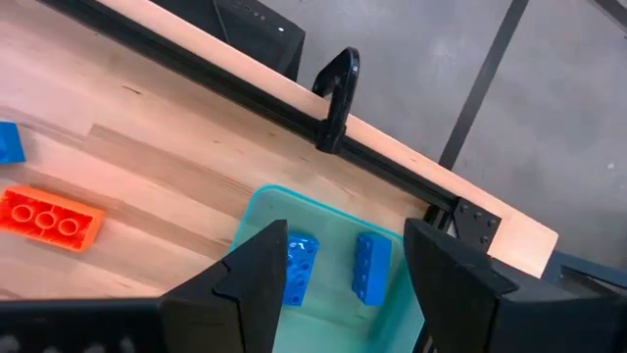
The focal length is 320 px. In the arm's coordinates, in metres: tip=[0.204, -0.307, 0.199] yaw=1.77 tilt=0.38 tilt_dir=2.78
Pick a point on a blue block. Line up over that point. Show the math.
Blue block: pixel (373, 251)
Where the gripper would land: (285, 188)
Gap right in the picture: about 0.084 m
Gap up in the picture: about -0.061 m
Picture right, in the arm's axes = (cos(yaw), sin(yaw)) = (cos(1.77), sin(1.77)) = (-0.198, 0.980)
Picture up, in the arm's axes = (-sin(yaw), cos(yaw)) = (-0.980, -0.198)
Move = gap right * picture right + gap up * picture up = 0.084 * (-0.198, 0.980) + (-0.061) * (-0.980, -0.198) = (0.043, 0.094) m
New position = tip + move = (0.204, -0.307) + (0.043, 0.094) = (0.247, -0.213) m
Distance to move = sqrt(0.043^2 + 0.094^2) = 0.103 m
Already lined up (within 0.02 m)? 0.103 >= 0.02, so no
